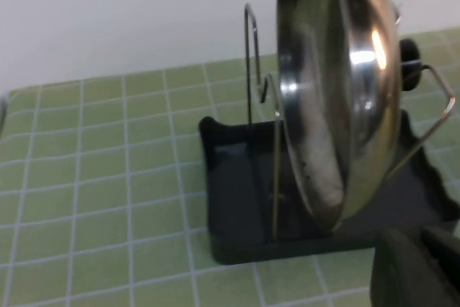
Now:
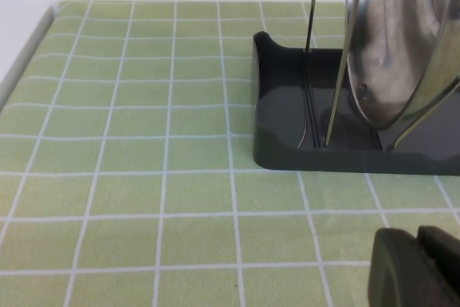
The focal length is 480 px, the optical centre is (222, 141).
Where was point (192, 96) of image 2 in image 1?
[149, 189]
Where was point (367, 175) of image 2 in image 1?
[314, 257]
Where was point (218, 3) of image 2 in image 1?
[163, 71]
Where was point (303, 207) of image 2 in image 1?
[259, 304]
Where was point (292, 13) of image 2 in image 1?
[234, 74]
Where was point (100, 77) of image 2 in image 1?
[59, 182]
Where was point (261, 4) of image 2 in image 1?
[204, 67]
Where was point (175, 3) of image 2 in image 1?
[123, 77]
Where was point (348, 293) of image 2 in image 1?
out of view
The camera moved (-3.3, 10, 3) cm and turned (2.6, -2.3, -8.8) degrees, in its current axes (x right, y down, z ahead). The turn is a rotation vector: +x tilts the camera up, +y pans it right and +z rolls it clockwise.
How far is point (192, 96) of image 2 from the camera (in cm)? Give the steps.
In image 1: (149, 189)
Lens distortion: small
Without the rotation = (149, 189) rotated by (-2.6, 2.3, 8.8) degrees = (160, 200)
Disparity in y = 200 − 96 = 104 px
Pixels from centre = 200 − 141 = 59 px
Depth = (focal length × move down − pixels from centre × move ahead) / disparity = (480 × 10 − 59 × 3) / 104 = (4800 − 177) / 104 = 4623 / 104 = 44.5 cm
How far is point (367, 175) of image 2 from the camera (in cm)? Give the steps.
In image 1: (314, 257)
Lens distortion: small
Without the rotation = (314, 257) rotated by (-2.6, 2.3, 8.8) degrees = (314, 296)
Disparity in y = 296 − 175 = 121 px
Pixels from centre = 296 − 141 = 155 px
Depth = (focal length × move down − pixels from centre × move ahead) / disparity = (480 × 10 − 155 × 3) / 121 = (4800 − 465) / 121 = 4335 / 121 = 35.8 cm
